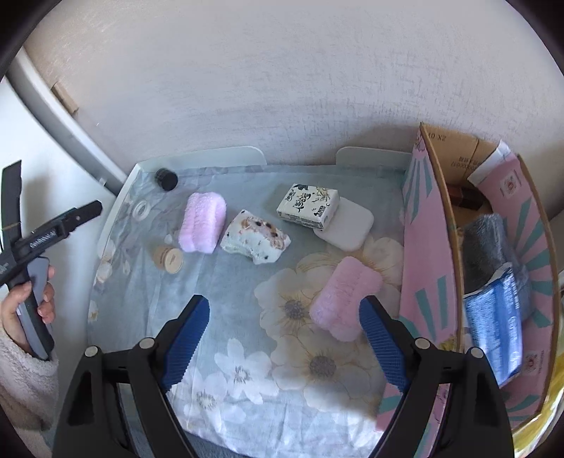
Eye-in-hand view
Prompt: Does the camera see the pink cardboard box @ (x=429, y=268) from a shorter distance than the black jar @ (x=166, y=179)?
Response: yes

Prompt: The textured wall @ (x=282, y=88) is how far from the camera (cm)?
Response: It's about 18.9 cm away.

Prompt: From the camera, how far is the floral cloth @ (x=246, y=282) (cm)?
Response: It's about 24.1 cm away.

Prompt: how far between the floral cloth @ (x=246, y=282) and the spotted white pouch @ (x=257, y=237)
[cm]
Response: Just about 5.4 cm.

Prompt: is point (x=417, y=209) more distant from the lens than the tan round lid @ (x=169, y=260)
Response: no

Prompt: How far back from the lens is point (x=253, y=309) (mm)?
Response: About 226 mm.

